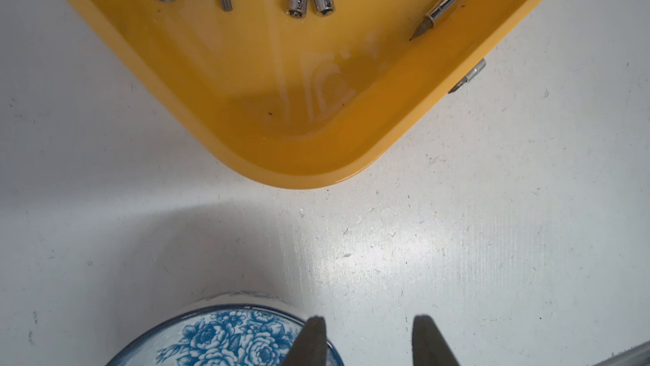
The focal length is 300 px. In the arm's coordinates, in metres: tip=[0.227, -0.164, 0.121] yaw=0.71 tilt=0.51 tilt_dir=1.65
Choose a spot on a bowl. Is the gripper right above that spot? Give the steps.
Bowl: pixel (215, 354)
Where the gripper would land: (292, 217)
Gap right in the picture ≈ -0.046 m
Gap up in the picture ≈ -0.063 m
Picture right, in the arm's axes = (cos(yaw), sin(yaw)) = (cos(0.71), sin(0.71)) = (0.758, 0.652)
Picture up, in the arm's axes = (-sin(yaw), cos(yaw)) = (-0.652, 0.758)
Move = gap right × picture right + gap up × picture up = -0.046 × (0.758, 0.652) + (-0.063) × (-0.652, 0.758) = (0.006, -0.078) m
Target = tip + move = (0.227, -0.164) + (0.006, -0.078) = (0.233, -0.242) m
Length of the move = √(0.006² + (-0.078)²) = 0.078 m
Lined up (within 0.02 m)? 0.078 ≥ 0.02, so no
